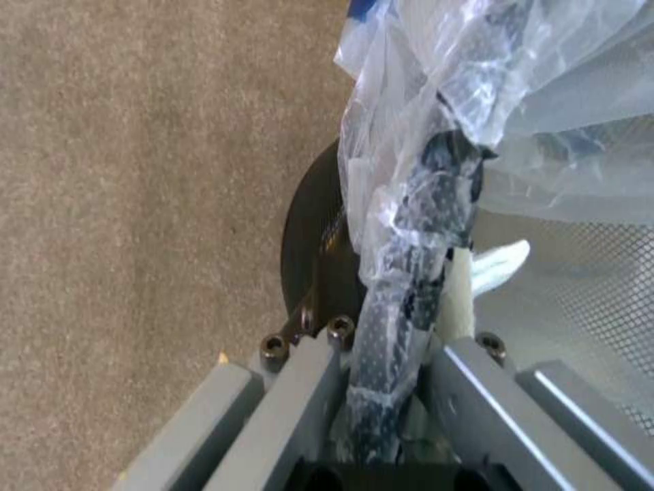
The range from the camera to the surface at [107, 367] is 0.317m.
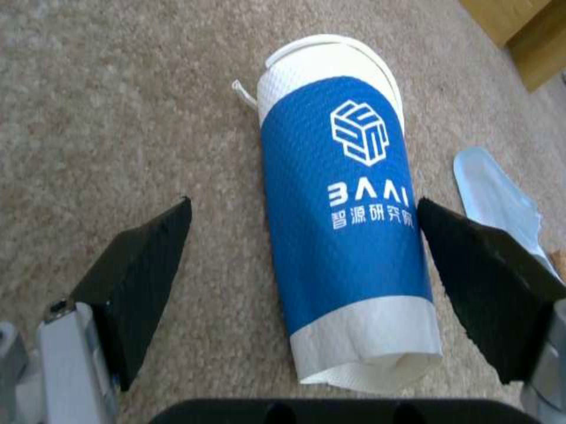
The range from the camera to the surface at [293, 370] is 0.138m.
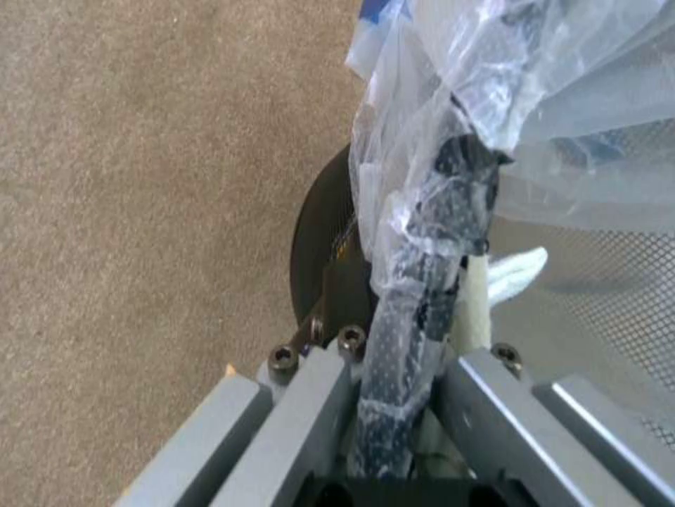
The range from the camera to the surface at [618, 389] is 0.216m.
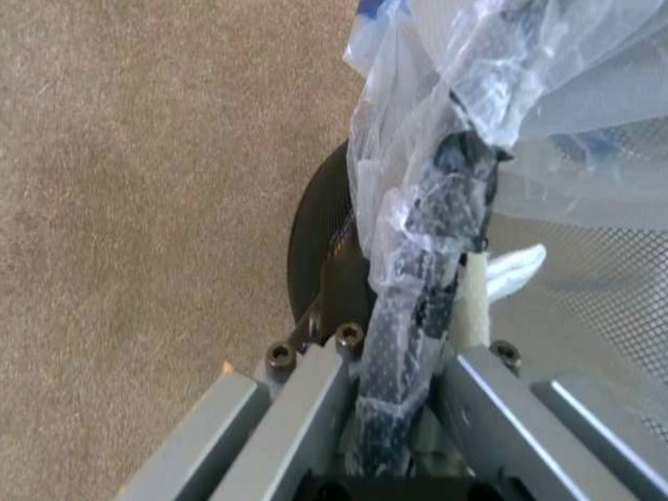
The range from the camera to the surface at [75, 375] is 0.340m.
